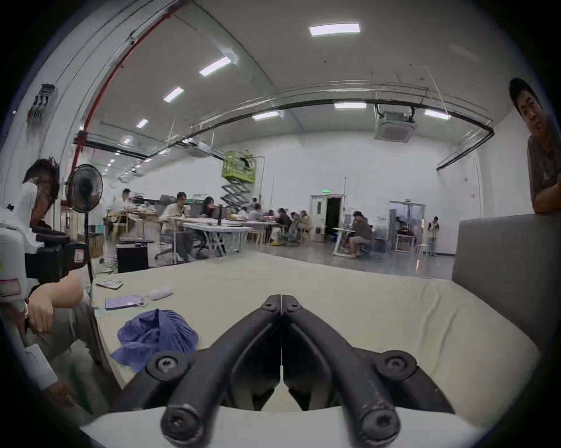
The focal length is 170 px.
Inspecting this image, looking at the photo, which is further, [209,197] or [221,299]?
[209,197]

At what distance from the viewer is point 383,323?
0.486 m

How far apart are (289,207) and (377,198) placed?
13.098 feet

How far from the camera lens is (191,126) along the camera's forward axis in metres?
6.351

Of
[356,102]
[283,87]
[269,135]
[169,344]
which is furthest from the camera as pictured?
[269,135]

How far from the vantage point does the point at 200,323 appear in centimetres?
44.7

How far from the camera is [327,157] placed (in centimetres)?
700.8

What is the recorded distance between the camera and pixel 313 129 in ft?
23.305

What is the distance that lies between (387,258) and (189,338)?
17.870ft

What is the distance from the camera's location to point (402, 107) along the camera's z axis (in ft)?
12.338

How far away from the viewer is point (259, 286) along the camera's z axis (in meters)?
0.836

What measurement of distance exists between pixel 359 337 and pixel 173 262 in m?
2.652

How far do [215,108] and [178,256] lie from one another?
613.6 cm

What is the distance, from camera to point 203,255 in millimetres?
2993

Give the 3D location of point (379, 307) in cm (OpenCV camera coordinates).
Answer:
(45.8, 38.7, 62.1)

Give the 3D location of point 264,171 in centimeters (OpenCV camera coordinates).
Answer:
(-80.4, -271.0, 825.0)

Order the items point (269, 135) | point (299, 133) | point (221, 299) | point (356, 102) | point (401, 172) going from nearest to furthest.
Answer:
1. point (221, 299)
2. point (356, 102)
3. point (401, 172)
4. point (299, 133)
5. point (269, 135)

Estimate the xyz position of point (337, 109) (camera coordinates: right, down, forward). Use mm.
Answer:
(2195, -4472, 5206)

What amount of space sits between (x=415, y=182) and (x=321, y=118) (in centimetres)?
486.7

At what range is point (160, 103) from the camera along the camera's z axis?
4.419 m

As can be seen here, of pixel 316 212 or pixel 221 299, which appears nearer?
pixel 221 299

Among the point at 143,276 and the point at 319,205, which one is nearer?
the point at 143,276

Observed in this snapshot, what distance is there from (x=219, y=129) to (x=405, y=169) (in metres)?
9.166
